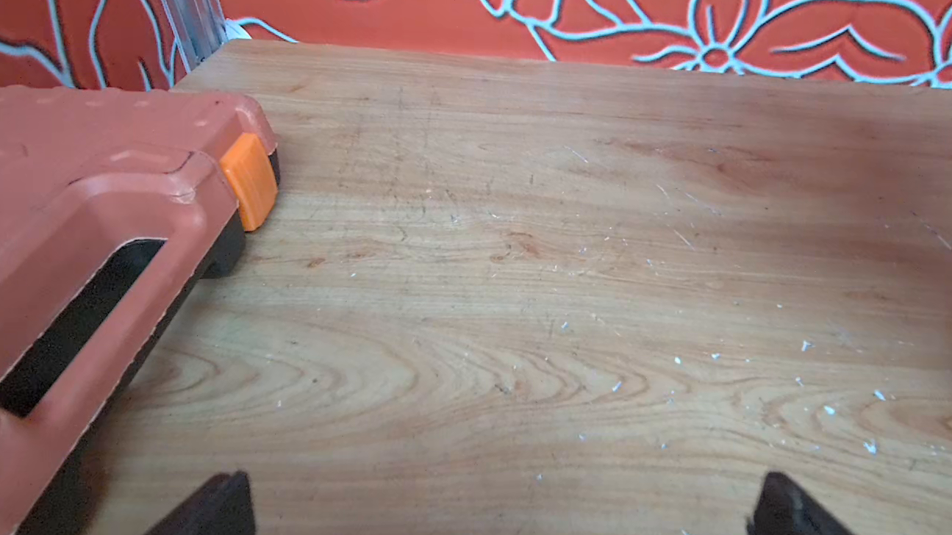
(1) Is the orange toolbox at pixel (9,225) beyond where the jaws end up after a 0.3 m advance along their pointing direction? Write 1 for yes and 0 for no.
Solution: 0
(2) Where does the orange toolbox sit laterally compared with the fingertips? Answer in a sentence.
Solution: The left-right offset of the orange toolbox with respect to the end effector is 0.192 m to the left.
